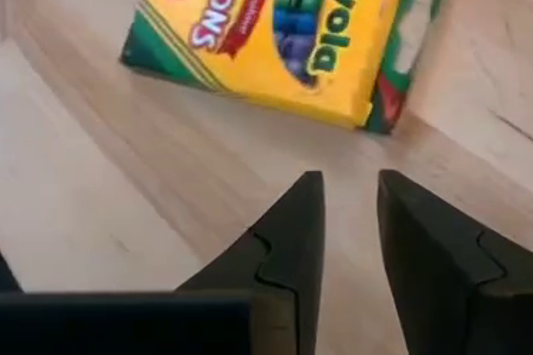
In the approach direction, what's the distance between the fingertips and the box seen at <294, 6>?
Roughly 5.4 cm.
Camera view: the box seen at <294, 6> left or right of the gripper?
For the box seen at <294, 6>, it's left.
